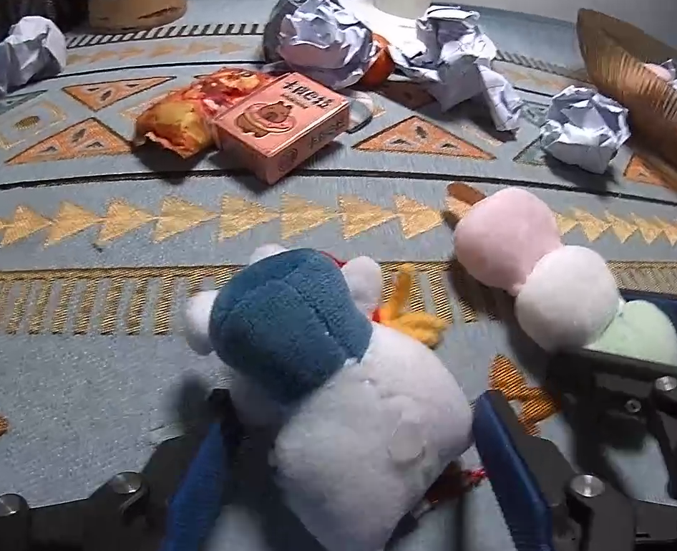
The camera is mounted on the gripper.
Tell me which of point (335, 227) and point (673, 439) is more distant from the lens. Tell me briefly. Point (335, 227), I'd say.
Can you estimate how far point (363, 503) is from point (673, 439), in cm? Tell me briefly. It's about 8.4cm.
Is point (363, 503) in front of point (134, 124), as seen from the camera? yes
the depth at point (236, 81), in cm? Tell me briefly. About 21.2cm from the camera.
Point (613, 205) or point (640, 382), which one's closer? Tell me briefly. Point (640, 382) is closest.
